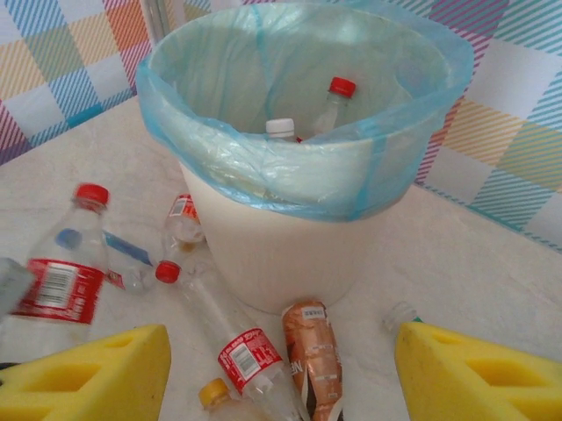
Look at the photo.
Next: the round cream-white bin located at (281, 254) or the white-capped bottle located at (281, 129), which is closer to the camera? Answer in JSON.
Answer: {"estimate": "round cream-white bin"}
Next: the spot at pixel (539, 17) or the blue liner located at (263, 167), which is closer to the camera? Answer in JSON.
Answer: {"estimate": "blue liner located at (263, 167)"}
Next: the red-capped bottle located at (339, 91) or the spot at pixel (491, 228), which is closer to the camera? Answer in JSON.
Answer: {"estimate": "red-capped bottle located at (339, 91)"}
